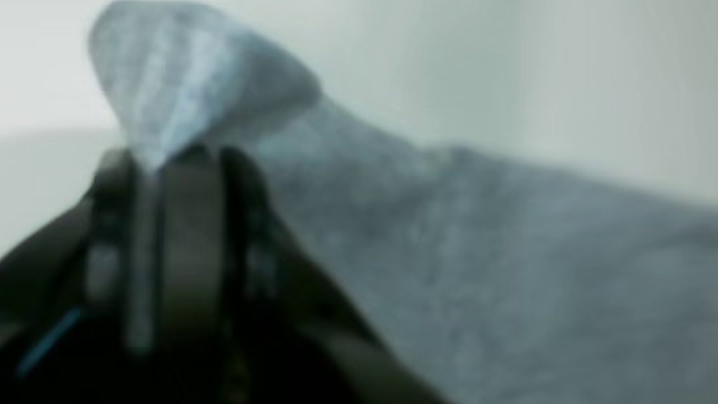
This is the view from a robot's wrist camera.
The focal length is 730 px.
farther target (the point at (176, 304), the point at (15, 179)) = the point at (15, 179)
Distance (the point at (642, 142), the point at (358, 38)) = 11.2 centimetres
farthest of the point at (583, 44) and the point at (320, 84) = the point at (583, 44)
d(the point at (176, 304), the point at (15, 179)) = 9.3 centimetres
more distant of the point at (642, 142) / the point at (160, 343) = the point at (642, 142)
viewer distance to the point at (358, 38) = 21.4 centimetres
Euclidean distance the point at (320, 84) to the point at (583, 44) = 9.9 centimetres
